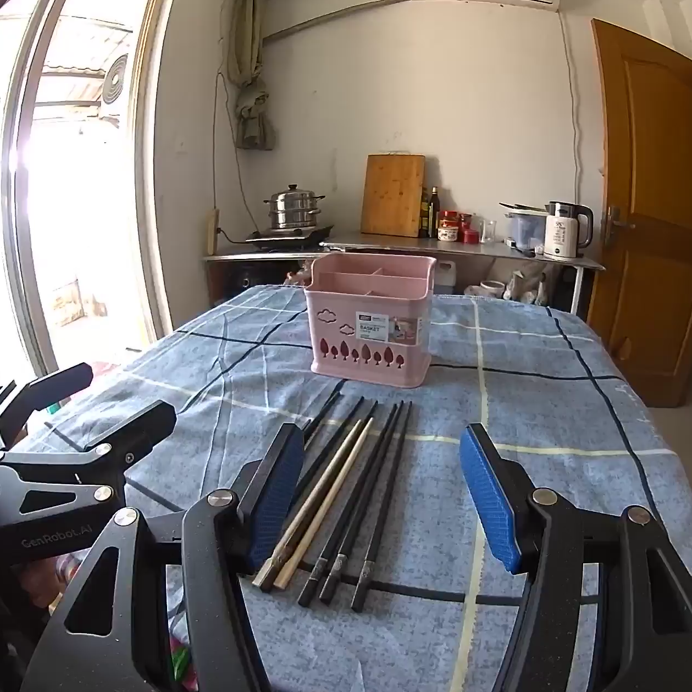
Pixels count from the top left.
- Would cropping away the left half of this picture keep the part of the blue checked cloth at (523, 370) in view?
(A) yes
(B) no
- (A)
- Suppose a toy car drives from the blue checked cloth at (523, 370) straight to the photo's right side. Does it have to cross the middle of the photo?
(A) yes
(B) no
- (B)
